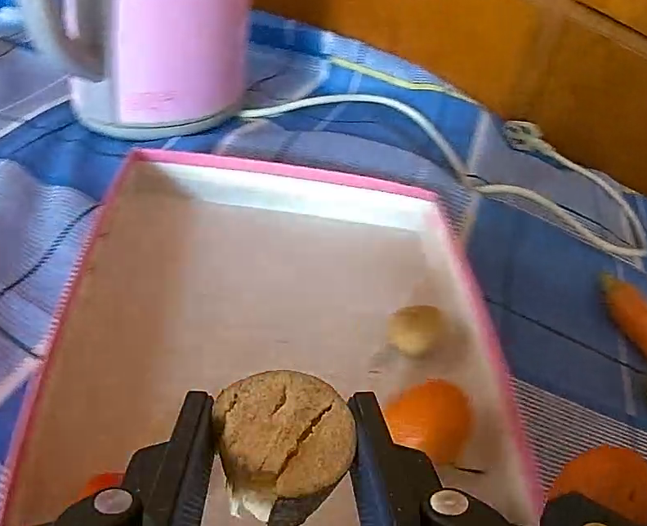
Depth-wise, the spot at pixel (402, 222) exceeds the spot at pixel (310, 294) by 5.0 centimetres.
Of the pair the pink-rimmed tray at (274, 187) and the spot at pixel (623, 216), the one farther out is the spot at pixel (623, 216).
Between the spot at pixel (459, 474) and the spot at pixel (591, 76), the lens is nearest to the spot at pixel (459, 474).
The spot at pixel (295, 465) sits 9.8 centimetres from the camera.
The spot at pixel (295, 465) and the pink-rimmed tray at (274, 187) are 21.5 centimetres apart.
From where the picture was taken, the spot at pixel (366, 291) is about 26.8 centimetres away.
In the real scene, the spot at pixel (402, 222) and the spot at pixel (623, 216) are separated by 26.6 centimetres, point to point.
